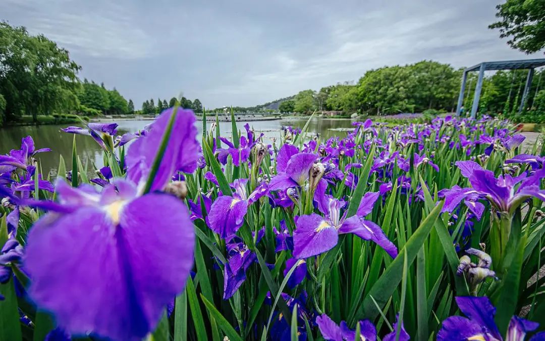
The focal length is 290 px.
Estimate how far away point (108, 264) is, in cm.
32.8
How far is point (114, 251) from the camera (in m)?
0.329
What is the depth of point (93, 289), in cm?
32.7
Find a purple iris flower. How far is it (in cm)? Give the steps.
Location: (335, 225)
Opposite edges: (293, 234), (379, 226)
Size in the image = √((379 − 293)² + (234 − 226)²) = 86 px
Actual size ≈ 10.5 cm
Depth = focal length × actual size / size in the image = 290 × 10.5 / 86 = 35.4 cm
